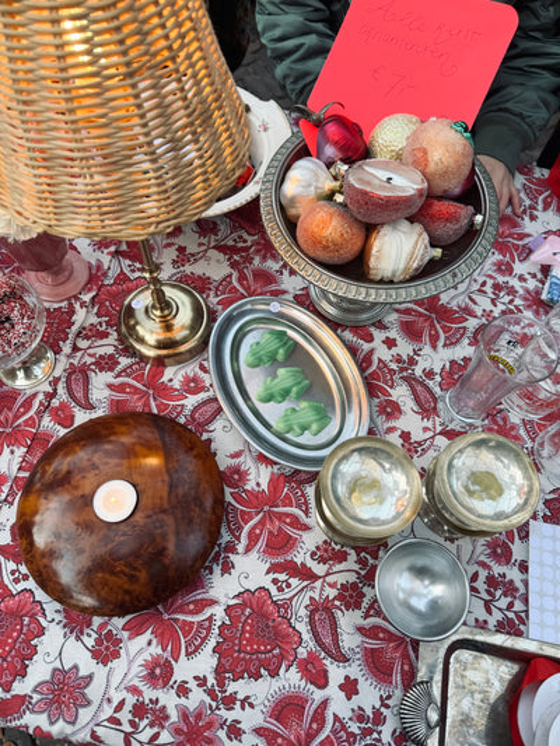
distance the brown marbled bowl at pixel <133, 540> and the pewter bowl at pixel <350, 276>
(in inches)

Close to 12.2 inches.

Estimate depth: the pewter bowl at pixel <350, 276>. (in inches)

24.6 inches or so.

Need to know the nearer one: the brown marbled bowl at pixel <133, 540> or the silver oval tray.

The brown marbled bowl is the nearer one.

